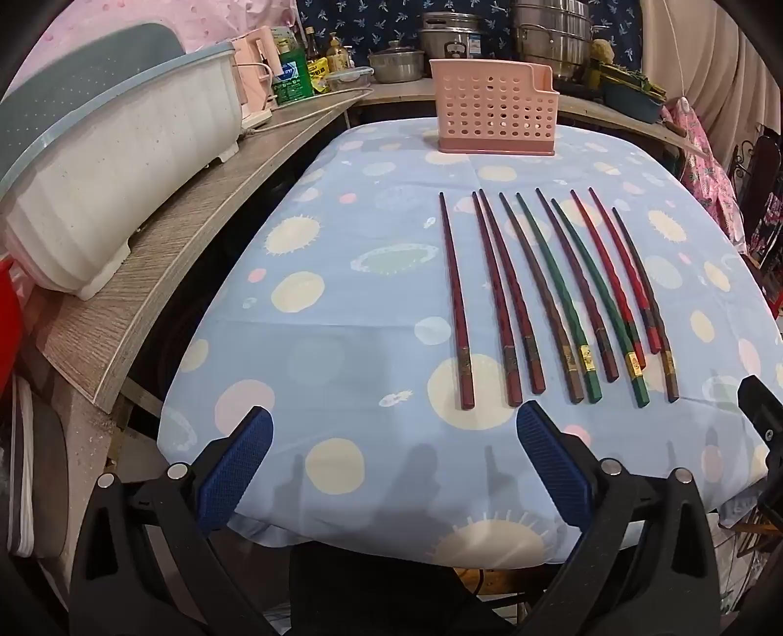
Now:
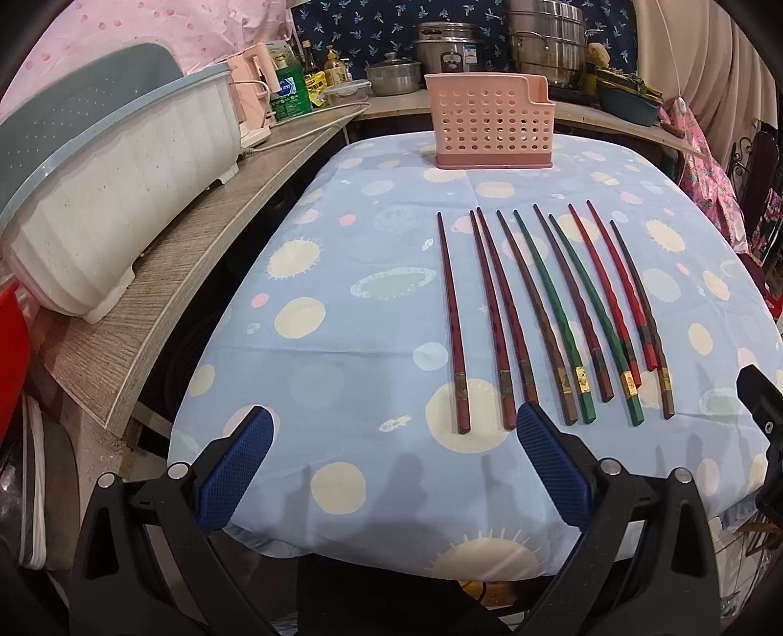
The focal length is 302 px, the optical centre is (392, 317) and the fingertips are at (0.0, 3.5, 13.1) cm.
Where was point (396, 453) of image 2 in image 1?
[397, 429]
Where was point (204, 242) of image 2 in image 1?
[202, 216]
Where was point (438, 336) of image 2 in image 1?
[441, 311]
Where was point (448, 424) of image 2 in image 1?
[451, 399]
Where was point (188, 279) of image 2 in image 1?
[184, 251]
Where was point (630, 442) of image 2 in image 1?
[635, 423]
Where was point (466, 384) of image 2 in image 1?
[470, 359]
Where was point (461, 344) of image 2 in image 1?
[464, 318]
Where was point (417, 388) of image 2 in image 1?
[419, 362]
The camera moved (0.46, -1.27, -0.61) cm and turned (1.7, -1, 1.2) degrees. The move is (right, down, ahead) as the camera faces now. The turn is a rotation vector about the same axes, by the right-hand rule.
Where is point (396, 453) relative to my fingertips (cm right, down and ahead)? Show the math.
Same point in image 1: (397, 429)
Lens distortion: too large to triangulate
Depth by eye ~ 16.9 cm
Right of the camera ~ 0.2 cm
Down from the camera ~ 8.2 cm
Offset = (right, down, depth) - fingertips = (0.2, 8.2, 16.9) - (0.0, 3.5, 13.1) = (0.2, 4.7, 3.8) cm
Is that point where the fingertips would close? no
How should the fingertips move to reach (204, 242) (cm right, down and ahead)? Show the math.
Same point in image 1: (202, 216)
Lens distortion: too large to triangulate
Depth by eye ~ 25.7 cm
Right of the camera ~ -19.2 cm
Down from the camera ~ -7.6 cm
Offset = (right, down, depth) - fingertips = (-19.2, -7.6, 25.7) - (0.0, 3.5, 13.1) = (-19.2, -11.1, 12.6) cm
Is that point where the fingertips would close? no
